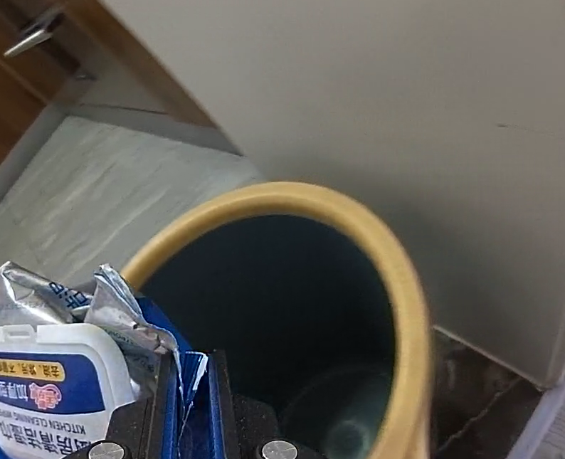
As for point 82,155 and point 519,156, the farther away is point 82,155.
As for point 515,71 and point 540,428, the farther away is point 540,428.
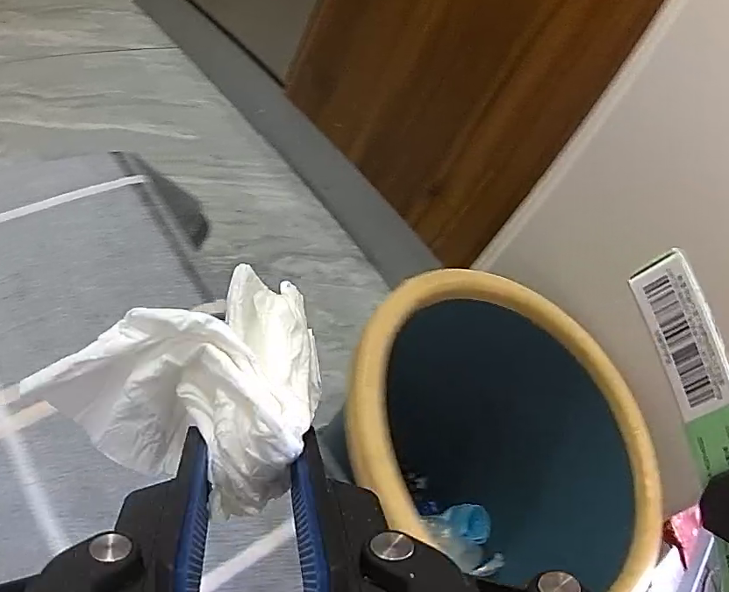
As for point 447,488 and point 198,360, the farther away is point 447,488.
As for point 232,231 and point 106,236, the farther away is point 232,231.
